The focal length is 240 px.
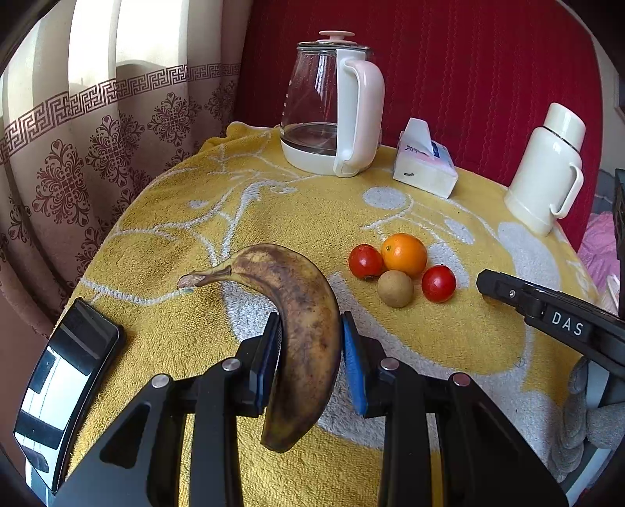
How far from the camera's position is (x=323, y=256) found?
200 mm

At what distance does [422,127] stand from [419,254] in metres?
0.284

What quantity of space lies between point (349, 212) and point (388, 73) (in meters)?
0.726

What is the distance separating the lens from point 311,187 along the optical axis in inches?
10.94

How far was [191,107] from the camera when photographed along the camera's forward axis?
0.553 meters

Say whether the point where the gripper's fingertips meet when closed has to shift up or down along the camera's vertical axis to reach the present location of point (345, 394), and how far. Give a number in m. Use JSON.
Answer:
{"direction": "down", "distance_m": 0.046}

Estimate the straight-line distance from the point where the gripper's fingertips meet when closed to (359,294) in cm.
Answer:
6.1

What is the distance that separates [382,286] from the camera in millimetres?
165

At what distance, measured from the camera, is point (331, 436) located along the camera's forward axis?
4.15 inches

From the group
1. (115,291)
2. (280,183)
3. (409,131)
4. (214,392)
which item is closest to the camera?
(214,392)

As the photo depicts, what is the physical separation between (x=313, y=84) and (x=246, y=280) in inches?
10.13

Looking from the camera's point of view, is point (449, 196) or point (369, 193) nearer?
point (369, 193)

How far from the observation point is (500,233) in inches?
10.14

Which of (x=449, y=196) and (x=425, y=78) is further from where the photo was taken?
(x=425, y=78)

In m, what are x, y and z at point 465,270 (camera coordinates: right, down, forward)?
(0.155, 0.013, 0.204)

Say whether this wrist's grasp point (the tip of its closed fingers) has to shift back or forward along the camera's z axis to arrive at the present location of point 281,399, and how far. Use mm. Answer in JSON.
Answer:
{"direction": "back", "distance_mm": 44}

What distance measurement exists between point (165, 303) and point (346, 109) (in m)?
0.260

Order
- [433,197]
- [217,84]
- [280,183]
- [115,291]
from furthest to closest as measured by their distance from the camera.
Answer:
1. [217,84]
2. [433,197]
3. [280,183]
4. [115,291]

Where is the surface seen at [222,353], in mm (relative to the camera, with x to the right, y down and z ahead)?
(-55, 61, 135)

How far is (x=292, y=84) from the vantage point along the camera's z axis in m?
0.258

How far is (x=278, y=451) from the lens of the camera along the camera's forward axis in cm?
7.8

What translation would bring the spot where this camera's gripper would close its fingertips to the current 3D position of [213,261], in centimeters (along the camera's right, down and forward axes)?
(-7.6, -3.1, 4.9)

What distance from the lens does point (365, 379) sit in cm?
7.2

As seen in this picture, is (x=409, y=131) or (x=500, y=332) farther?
(x=409, y=131)

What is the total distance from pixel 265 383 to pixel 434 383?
0.061m

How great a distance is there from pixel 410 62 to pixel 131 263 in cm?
92.9

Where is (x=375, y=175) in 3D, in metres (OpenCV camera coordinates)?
(0.093, -0.118, 0.323)
